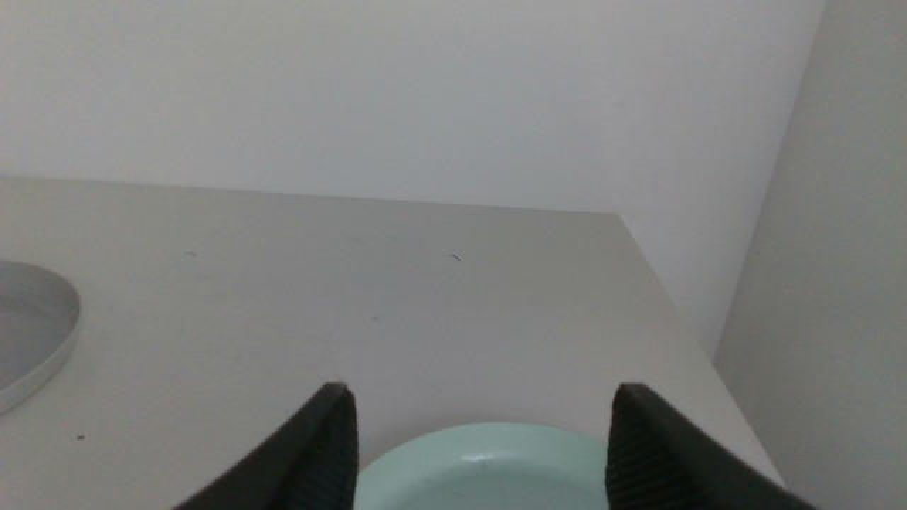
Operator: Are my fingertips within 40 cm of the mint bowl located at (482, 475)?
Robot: yes
